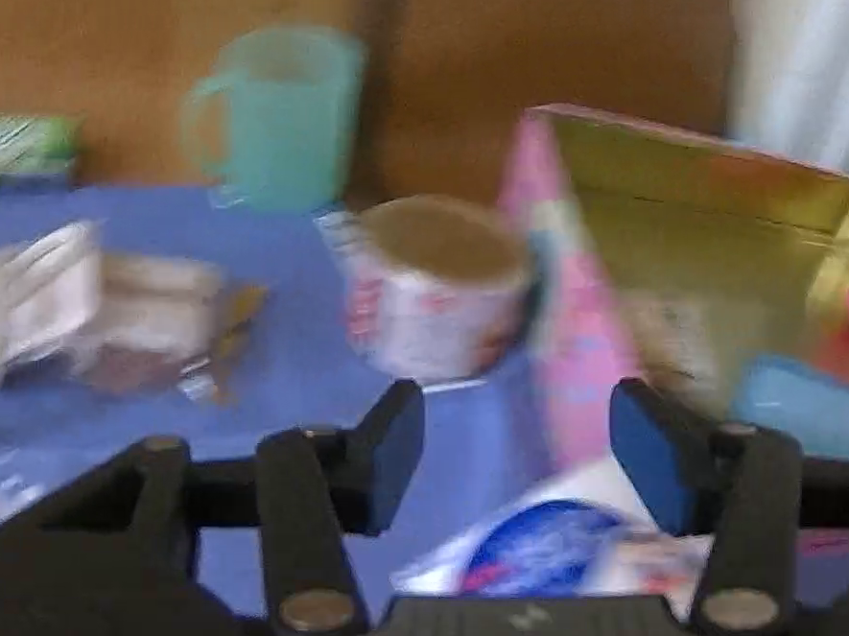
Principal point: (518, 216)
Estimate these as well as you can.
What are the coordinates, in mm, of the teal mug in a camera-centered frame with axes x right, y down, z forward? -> (-141, -64, 392)
